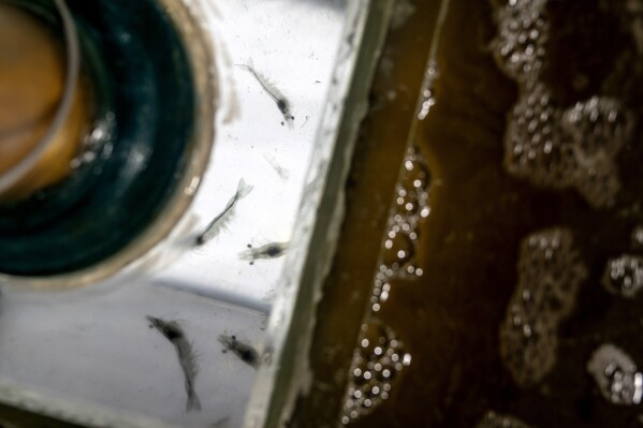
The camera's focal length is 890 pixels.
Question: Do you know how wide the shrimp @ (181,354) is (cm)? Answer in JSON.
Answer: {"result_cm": 0.4}

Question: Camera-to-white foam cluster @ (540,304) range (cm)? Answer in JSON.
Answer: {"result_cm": 22.0}

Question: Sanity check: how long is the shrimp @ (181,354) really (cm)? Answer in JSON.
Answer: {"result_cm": 2.5}

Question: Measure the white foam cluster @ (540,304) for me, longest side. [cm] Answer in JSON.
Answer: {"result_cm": 4.0}

